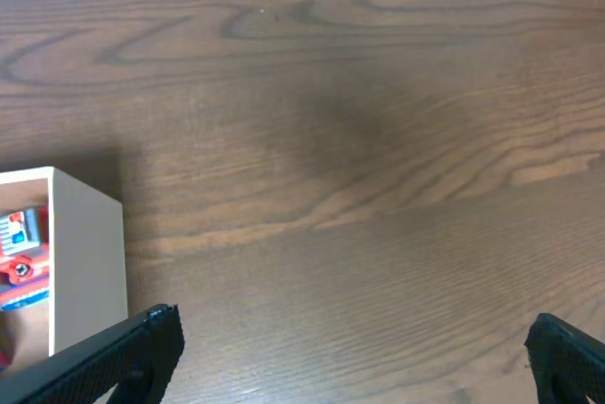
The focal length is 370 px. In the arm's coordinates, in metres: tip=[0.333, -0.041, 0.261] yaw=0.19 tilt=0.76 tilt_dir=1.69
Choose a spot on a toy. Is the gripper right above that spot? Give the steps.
Toy: pixel (19, 242)
Spot straight below the gripper: (332, 332)
Gap right in the picture ≈ -0.234 m
Gap up in the picture ≈ 0.061 m
Picture right, in the arm's axes = (cos(yaw), sin(yaw)) = (cos(0.19), sin(0.19)) = (0.982, 0.189)
Picture up, in the arm's axes = (-sin(yaw), cos(yaw)) = (-0.189, 0.982)
Move = gap right * picture right + gap up * picture up = -0.234 * (0.982, 0.189) + 0.061 * (-0.189, 0.982) = (-0.241, 0.016) m
New position = tip + move = (0.333, -0.041) + (-0.241, 0.016) = (0.092, -0.025) m
Length of the move = sqrt((-0.241)^2 + 0.016^2) = 0.242 m
Lined up (within 0.02 m)? 0.242 >= 0.02, so no
